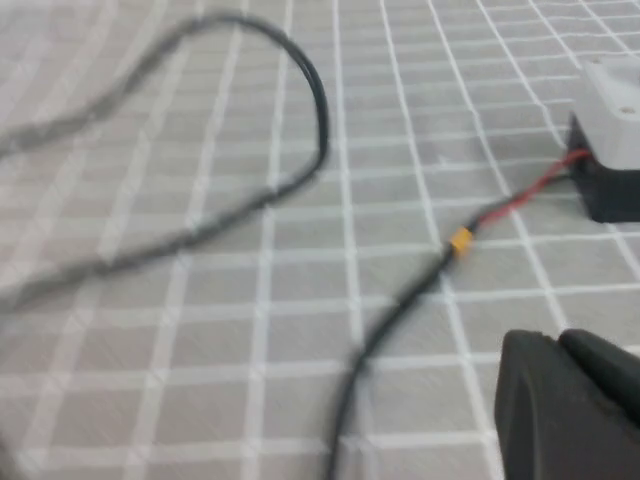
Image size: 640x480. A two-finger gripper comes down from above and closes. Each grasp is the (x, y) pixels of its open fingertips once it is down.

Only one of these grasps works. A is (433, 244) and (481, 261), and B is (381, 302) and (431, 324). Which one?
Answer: A

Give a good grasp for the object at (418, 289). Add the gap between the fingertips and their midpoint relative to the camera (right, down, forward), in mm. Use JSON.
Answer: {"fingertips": [[431, 245], [478, 263]], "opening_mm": 28, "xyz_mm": [72, 5, 332]}

